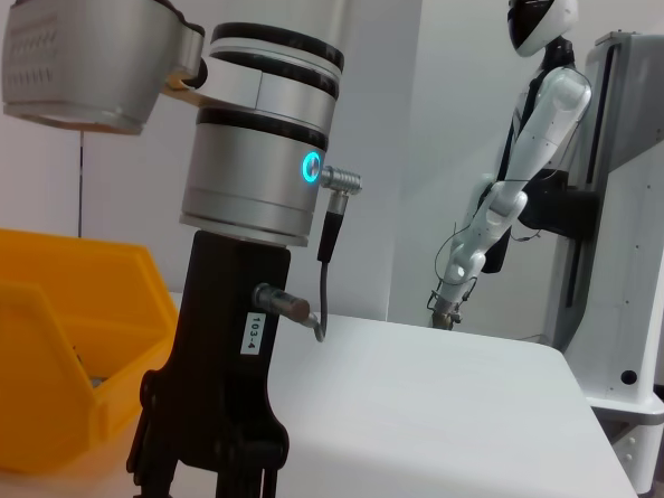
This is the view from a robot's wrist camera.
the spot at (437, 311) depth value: 6.9 ft.
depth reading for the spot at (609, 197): 6.2 ft.
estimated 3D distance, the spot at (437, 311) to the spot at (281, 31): 6.2 ft.
